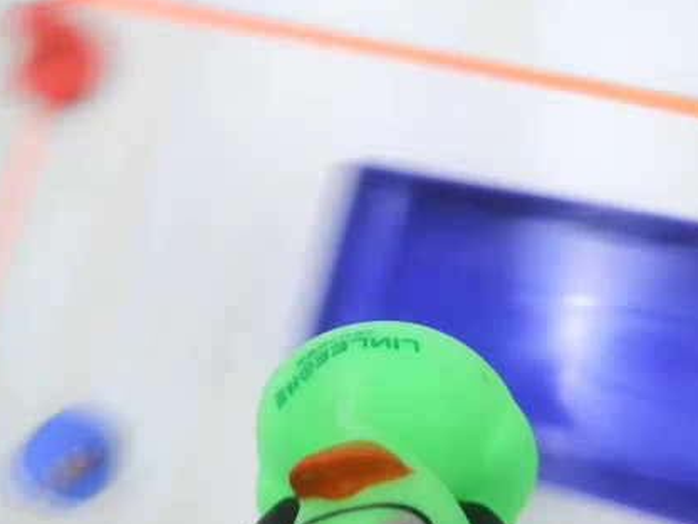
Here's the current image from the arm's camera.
In this picture, how far from the camera is the box at 638,358? A rough figure will do. Tell me briefly.
283 millimetres or so.
Not the pixel distance, the real one: how far is the spot at 217,469 from the box at 638,358? A rough figure will do. Tell me briefly.
About 227 millimetres, straight-line.
distance camera the spot at 269,138
A rough figure will do. Tell me briefly.
Roughly 388 millimetres from the viewpoint.
Of the two, the spot at 22,188 and the spot at 656,73, which is closest to the camera? Answer in a sentence.
The closer one is the spot at 656,73.
Does the spot at 551,49 fall at a range of less than 200 millimetres from the camera? True or false?
False
Estimate the distance between the camera and the spot at 118,277. A rough figure will do. Answer in a sentence.
It's 375 millimetres away.
